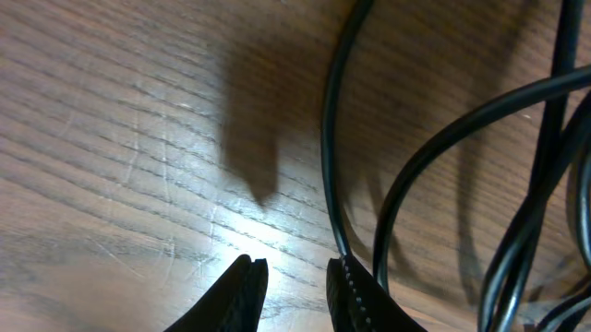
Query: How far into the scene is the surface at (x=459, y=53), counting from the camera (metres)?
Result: Approx. 0.097m.
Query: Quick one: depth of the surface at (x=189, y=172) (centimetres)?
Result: Approx. 10.7cm.
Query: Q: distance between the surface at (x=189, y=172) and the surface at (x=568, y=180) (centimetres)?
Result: Approx. 14.5cm.
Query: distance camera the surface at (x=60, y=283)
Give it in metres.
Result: Approx. 0.122m.
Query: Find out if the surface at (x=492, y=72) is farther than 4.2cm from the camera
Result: Yes.
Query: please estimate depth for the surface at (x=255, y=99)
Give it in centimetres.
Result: Approx. 9.9cm.
